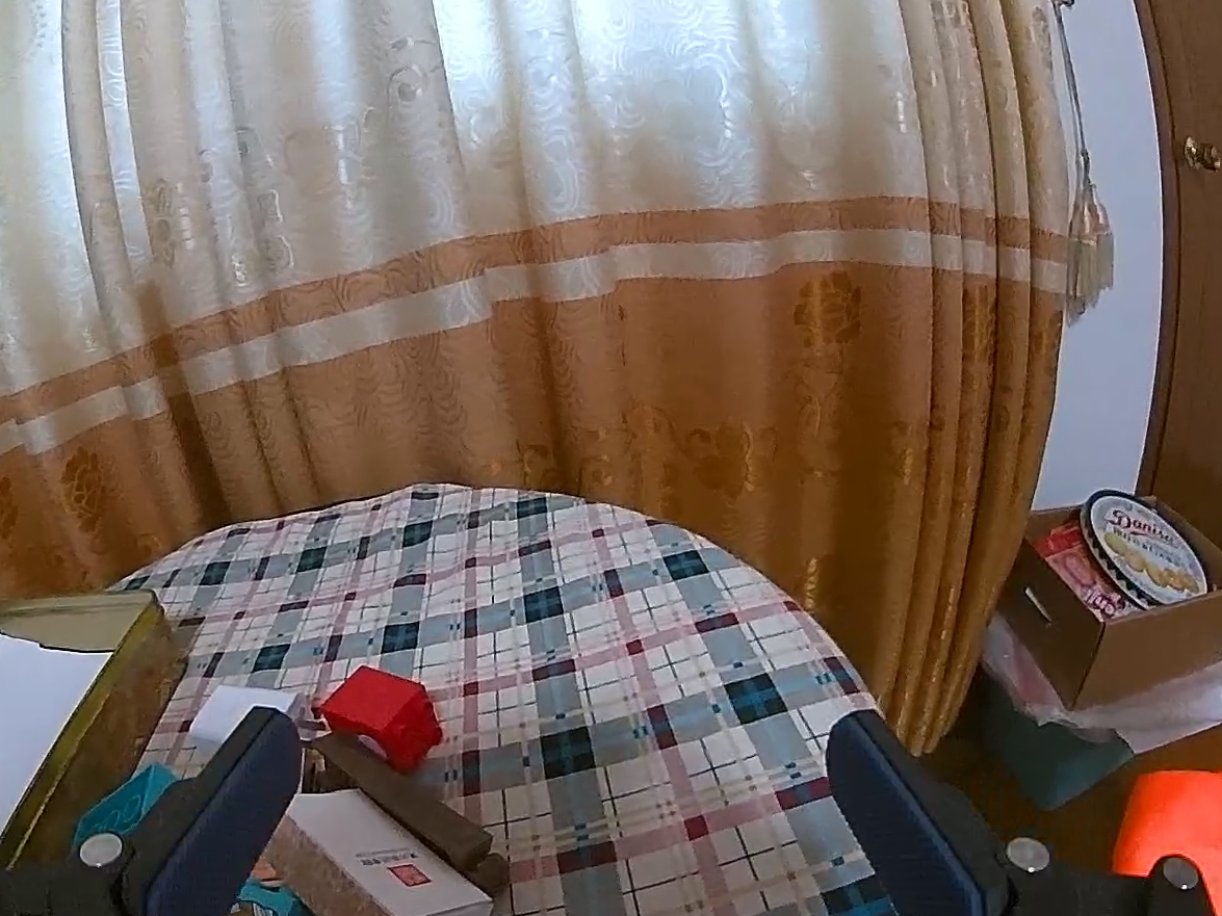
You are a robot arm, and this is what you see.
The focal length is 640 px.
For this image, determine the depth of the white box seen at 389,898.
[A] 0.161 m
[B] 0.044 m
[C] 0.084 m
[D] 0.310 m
A
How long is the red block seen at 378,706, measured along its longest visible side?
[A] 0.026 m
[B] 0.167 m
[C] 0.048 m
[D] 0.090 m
C
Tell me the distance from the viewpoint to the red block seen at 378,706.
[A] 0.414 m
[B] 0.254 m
B
